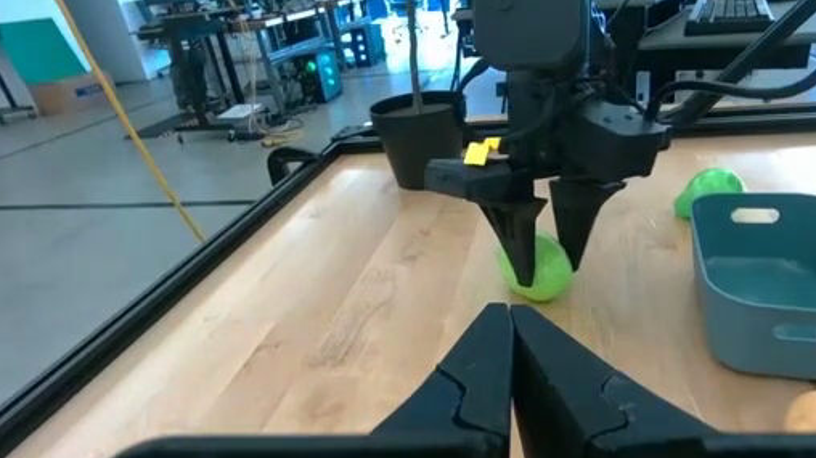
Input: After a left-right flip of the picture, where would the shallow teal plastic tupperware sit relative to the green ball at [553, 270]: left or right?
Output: left
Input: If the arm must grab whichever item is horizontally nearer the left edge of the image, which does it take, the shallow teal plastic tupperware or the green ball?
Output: the green ball
